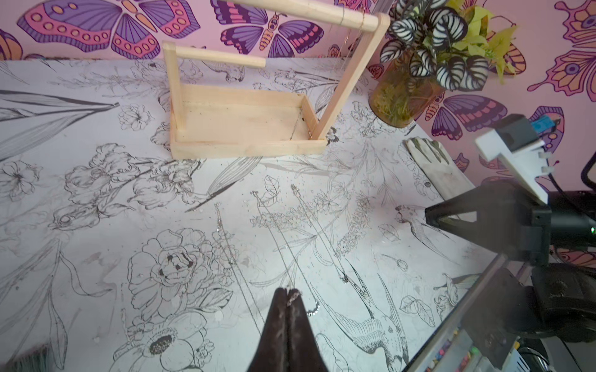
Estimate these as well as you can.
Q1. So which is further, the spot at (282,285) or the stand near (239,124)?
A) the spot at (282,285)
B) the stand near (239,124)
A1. B

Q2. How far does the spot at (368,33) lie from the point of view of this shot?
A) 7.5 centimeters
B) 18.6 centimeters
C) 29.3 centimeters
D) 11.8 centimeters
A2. C

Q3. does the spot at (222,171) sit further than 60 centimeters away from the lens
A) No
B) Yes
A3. A

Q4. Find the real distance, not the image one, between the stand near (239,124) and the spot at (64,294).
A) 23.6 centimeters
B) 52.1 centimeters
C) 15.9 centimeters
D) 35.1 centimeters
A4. D

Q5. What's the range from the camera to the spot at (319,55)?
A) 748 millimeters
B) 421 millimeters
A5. A

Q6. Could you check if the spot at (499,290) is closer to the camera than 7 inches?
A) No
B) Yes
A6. A

